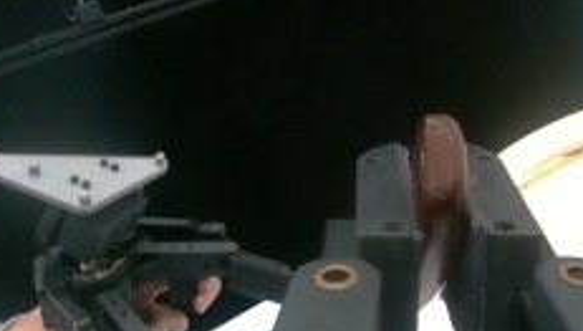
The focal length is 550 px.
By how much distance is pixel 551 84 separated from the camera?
152.4cm

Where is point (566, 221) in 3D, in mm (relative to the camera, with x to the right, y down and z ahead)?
(117, 24, 220)

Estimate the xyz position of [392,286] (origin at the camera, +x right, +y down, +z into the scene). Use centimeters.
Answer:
(1.5, 1.8, 7.8)

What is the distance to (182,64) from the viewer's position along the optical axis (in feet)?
3.951

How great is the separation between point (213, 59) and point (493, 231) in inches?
46.90

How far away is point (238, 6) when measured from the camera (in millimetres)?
1229

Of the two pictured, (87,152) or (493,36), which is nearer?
(87,152)

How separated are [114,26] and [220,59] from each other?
219 mm

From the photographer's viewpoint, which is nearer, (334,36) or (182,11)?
(182,11)

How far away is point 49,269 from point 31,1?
3.056 feet

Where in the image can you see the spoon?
[440,135]

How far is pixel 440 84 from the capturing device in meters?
1.444

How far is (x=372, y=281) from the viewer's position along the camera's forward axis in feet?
0.229

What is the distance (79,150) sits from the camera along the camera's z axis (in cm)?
116.7

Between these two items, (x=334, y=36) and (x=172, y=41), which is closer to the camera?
(x=172, y=41)

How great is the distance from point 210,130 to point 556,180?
3.374 ft

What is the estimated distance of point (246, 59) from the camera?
1.251m

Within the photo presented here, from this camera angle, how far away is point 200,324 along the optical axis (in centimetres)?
125.2
